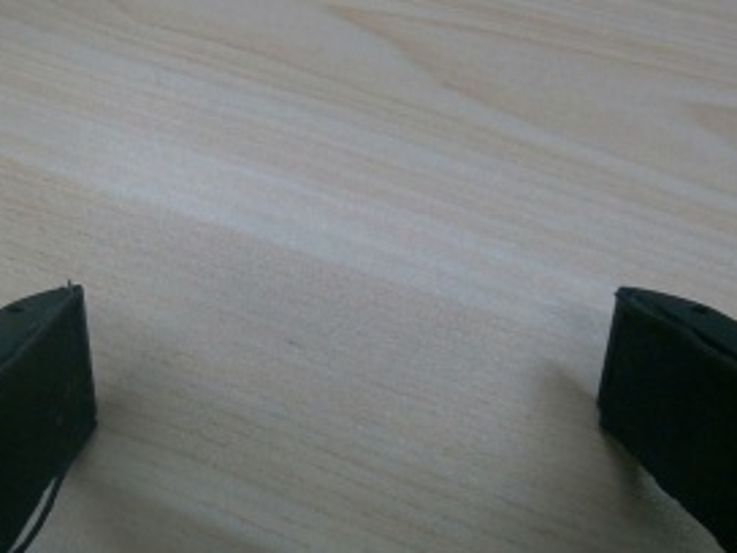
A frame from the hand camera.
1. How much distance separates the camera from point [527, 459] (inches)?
4.0 inches
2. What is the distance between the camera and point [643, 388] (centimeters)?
8.5 centimeters
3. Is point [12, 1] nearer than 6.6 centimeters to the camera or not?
no
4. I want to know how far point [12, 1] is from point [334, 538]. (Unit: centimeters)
14.9 centimeters
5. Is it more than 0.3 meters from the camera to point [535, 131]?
no
